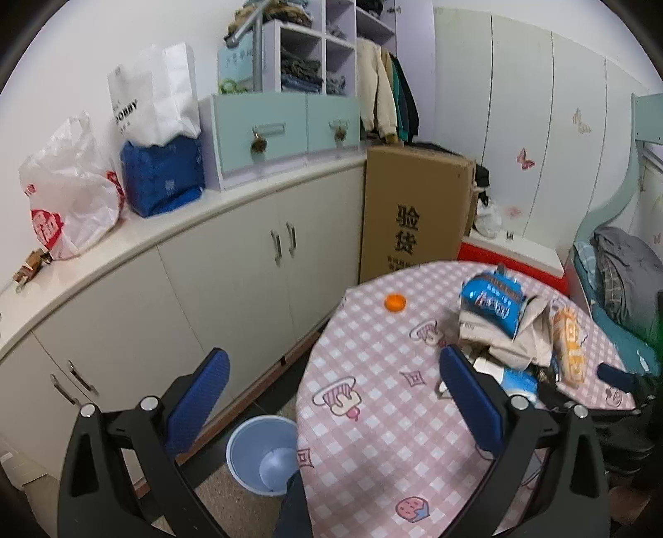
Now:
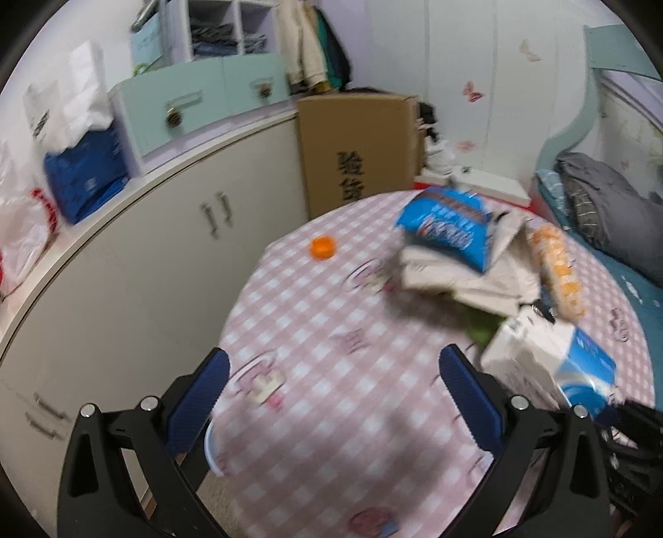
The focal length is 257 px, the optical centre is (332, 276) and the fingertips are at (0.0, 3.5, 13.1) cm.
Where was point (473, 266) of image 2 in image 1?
[507, 332]
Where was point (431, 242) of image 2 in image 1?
[482, 310]
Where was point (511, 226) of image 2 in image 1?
[538, 307]
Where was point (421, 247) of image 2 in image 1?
[473, 313]
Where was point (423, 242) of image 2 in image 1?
[477, 309]
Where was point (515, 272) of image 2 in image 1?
[535, 341]
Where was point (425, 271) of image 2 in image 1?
[474, 330]
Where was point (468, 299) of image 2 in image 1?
[500, 355]
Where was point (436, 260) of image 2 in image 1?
[482, 324]
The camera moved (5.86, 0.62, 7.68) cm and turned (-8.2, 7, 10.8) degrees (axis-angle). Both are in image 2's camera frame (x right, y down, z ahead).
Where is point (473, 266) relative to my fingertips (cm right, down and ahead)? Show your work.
Match in image 1: (507, 332)
Lens distortion: too large to triangulate
Depth ≈ 18.5 cm
Right of the camera ≈ 11.4 cm
Down from the camera ≈ -0.8 cm
From the fingertips = (right, down, depth) − fingertips = (11.4, -0.8, 18.5) − (0.0, 3.5, 13.1) = (11.4, -4.3, 5.4) cm
Would the fingertips close on that exact spot? no
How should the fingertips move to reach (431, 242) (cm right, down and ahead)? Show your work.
Match in image 1: (482, 310)
Lens distortion: too large to triangulate
Depth ≈ 19.8 cm
Right of the camera ≈ 8.1 cm
Down from the camera ≈ -2.8 cm
From the fingertips = (right, down, depth) − fingertips = (8.1, -2.8, 19.8) − (0.0, 3.5, 13.1) = (8.1, -6.3, 6.7) cm
Would the fingertips close on that exact spot? no
